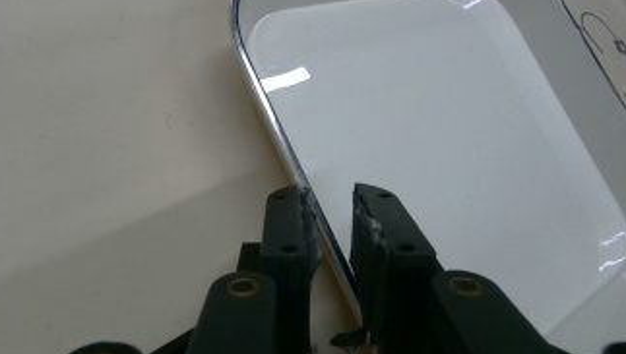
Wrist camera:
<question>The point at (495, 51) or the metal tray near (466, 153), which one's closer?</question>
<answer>metal tray near (466, 153)</answer>
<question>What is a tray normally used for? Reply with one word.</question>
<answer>Carrying</answer>
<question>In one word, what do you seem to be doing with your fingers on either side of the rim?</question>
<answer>Grasping</answer>
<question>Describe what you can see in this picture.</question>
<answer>Two dark gripper fingers are positioned on either side of the shiny rim of a white or silver tray that sits on a pale surface.</answer>
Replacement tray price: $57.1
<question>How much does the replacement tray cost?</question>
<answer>$57.1</answer>
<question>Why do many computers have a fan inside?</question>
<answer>The fan moves air through the computer to keep its parts from overheating.</answer>
